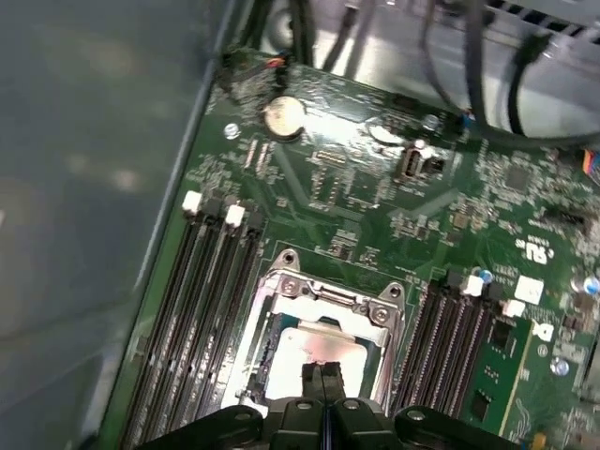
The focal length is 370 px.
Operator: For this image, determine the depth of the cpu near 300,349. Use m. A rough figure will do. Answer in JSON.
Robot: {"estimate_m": 0.18}
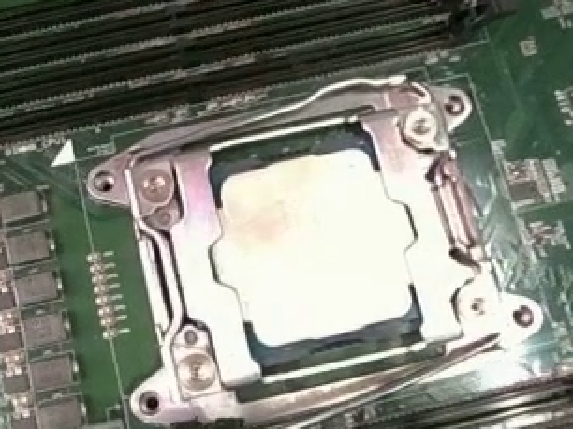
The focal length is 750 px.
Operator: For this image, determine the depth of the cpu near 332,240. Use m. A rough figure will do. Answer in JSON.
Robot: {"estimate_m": 0.19}
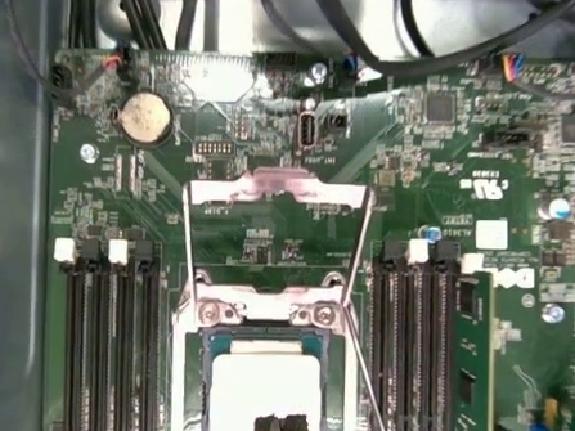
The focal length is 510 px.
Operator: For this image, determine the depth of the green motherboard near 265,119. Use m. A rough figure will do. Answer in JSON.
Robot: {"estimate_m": 0.21}
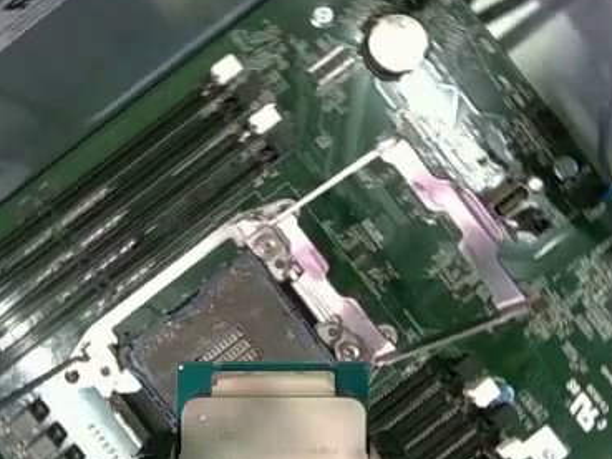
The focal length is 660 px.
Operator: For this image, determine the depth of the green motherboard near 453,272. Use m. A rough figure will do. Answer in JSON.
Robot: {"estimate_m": 0.24}
